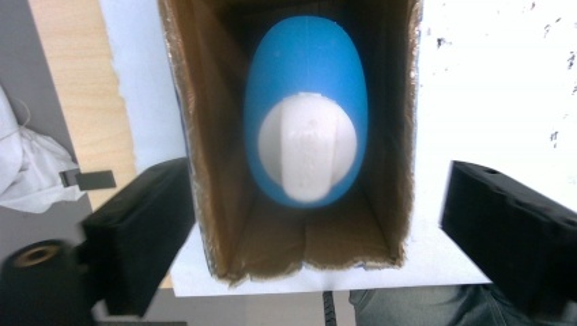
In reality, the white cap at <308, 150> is 3.1 cm wide.
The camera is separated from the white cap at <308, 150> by 9.0 cm.
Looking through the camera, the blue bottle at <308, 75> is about 10.2 cm away.
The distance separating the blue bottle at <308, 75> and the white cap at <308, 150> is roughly 2.9 cm.
